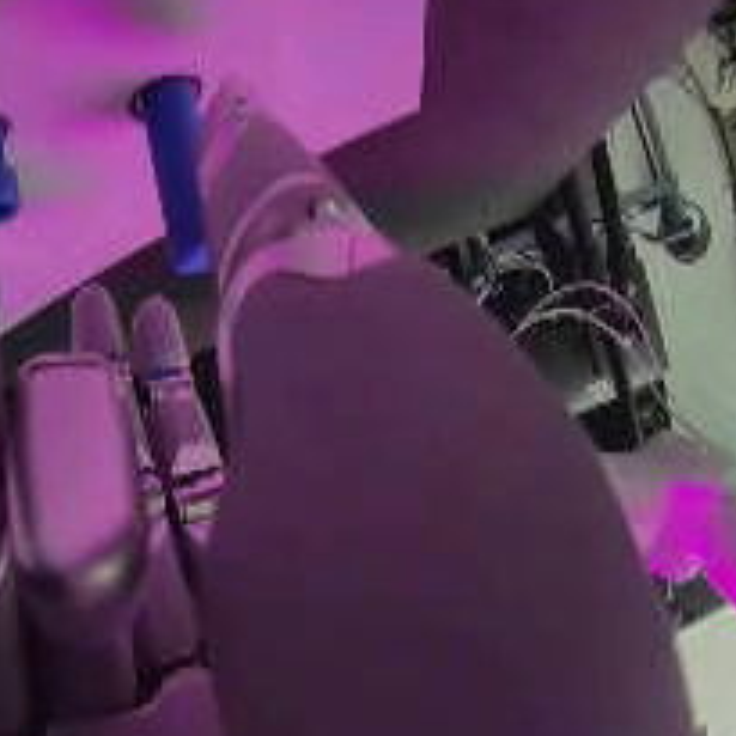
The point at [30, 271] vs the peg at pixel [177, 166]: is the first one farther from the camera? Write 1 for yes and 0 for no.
1

